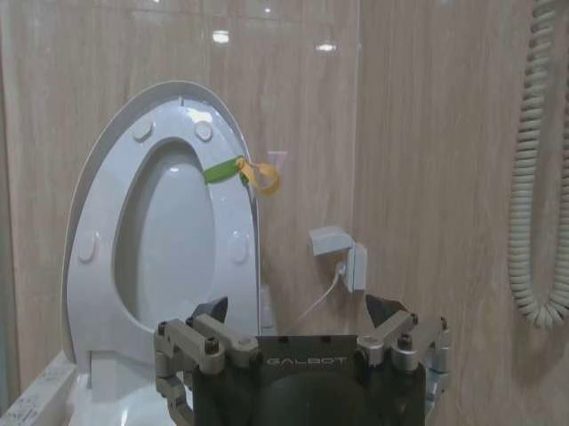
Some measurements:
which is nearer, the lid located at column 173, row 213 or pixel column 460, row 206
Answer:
Pixel column 460, row 206 is in front.
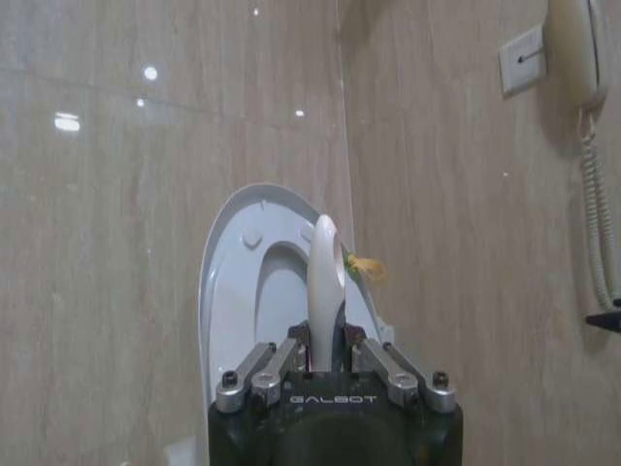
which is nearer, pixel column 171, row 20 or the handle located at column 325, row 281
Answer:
The handle located at column 325, row 281 is in front.
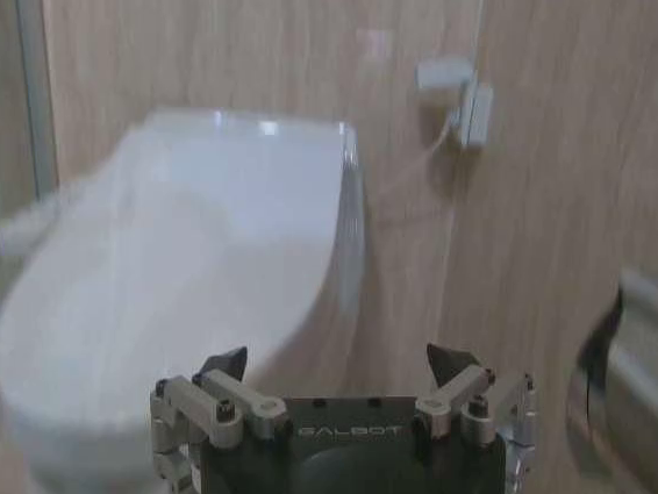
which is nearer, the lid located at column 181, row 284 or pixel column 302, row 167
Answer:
The lid located at column 181, row 284 is in front.
